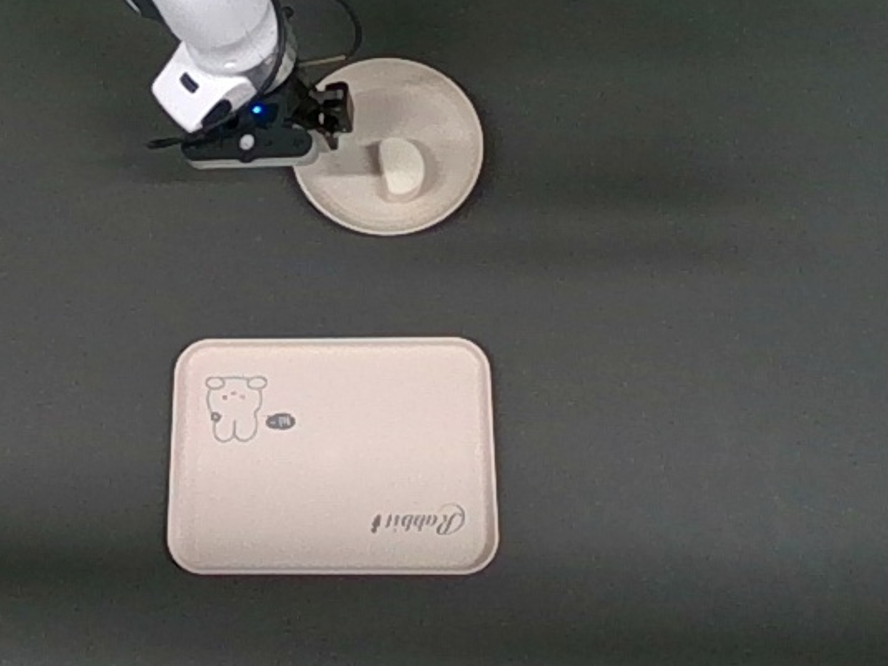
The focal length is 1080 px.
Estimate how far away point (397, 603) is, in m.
0.98
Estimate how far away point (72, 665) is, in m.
0.97
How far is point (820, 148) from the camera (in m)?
1.11
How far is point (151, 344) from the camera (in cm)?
107.5
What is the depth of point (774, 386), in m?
1.03
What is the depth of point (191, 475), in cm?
102.4
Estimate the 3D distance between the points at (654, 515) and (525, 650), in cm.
17.0
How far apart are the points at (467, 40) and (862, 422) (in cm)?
54.0
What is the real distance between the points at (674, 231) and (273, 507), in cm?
48.2
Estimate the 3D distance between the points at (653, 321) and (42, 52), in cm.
70.4
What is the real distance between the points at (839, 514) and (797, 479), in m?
0.04
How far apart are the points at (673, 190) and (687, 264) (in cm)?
8.0
